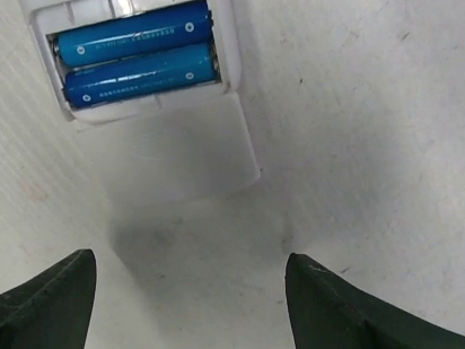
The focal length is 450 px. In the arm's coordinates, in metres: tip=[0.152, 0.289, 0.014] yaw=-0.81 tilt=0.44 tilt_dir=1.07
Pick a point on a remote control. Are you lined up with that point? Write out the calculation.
Remote control: pixel (178, 158)
Spot straight below the gripper: (193, 245)
Offset right in the image: about -0.004 m
Offset up in the image: about 0.034 m
Image right, in the arm's axes = (cos(yaw), sin(yaw)) = (cos(-0.81), sin(-0.81)) = (0.689, -0.724)
Image up, in the arm's axes = (-sin(yaw), cos(yaw)) = (0.724, 0.689)
Move = offset right * image right + offset up * image up = -0.004 * (0.689, -0.724) + 0.034 * (0.724, 0.689) = (0.022, 0.026) m
Target = tip + move = (0.152, 0.289) + (0.022, 0.026) = (0.174, 0.315) m
Length of the move = sqrt(0.022^2 + 0.026^2) = 0.034 m
Lined up (within 0.02 m)? 0.034 >= 0.02, so no
